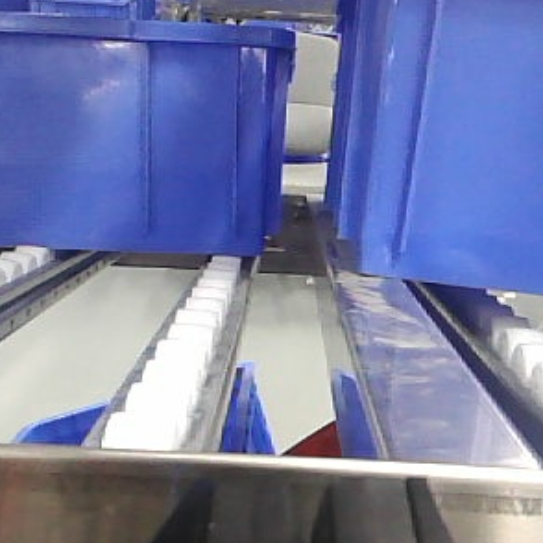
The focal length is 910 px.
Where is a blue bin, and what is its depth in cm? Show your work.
Pixel: (56, 132)
Edge pixels: (42, 244), (52, 17)
Span in pixels = sqrt((52 - 42)^2 + (244 - 17)^2) = 227 px
Real span ≈ 16.6 cm
Depth = focal length * real span / span in pixels = 910 * 16.6 / 227 = 66.5 cm
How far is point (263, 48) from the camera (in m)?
0.675
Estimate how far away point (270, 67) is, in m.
0.683
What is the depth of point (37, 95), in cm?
66.6
